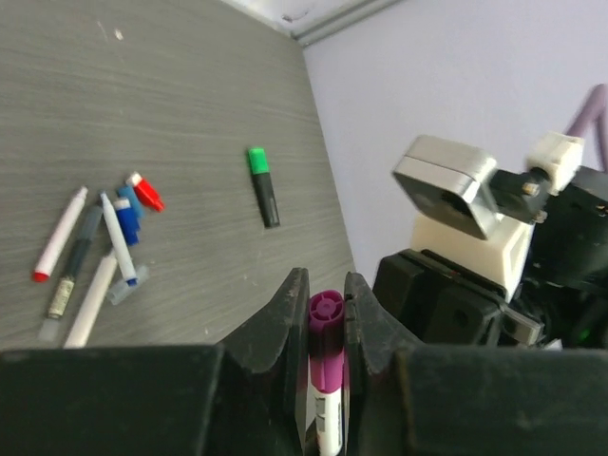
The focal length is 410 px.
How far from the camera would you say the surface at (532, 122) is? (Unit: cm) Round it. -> 61 cm
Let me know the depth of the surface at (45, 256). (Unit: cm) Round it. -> 30 cm
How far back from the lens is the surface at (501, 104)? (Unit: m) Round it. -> 0.62 m
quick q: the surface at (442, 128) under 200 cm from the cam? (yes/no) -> yes
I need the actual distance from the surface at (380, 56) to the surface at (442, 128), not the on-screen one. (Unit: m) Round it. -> 0.17 m
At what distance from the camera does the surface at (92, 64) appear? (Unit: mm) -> 378 mm
